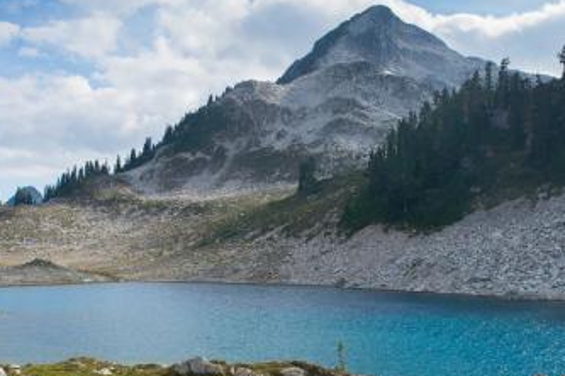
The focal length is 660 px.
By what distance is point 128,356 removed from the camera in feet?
194

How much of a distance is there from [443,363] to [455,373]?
150 inches

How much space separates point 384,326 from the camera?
7365 centimetres

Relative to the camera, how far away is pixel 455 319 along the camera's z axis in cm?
7590

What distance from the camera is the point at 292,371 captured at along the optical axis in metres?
41.2

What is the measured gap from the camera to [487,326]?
69.5 metres

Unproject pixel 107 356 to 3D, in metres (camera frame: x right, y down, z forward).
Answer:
(-15.69, 15.30, 59.55)

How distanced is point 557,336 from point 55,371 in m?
45.8

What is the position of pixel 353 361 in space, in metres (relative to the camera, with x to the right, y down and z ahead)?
(6.08, 14.84, 55.37)

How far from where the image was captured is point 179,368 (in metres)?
40.3

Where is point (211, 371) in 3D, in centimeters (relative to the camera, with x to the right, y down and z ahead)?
(-427, 1116, 3960)

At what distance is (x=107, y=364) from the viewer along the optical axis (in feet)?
143

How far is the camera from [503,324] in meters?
70.2

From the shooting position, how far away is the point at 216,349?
6148 cm
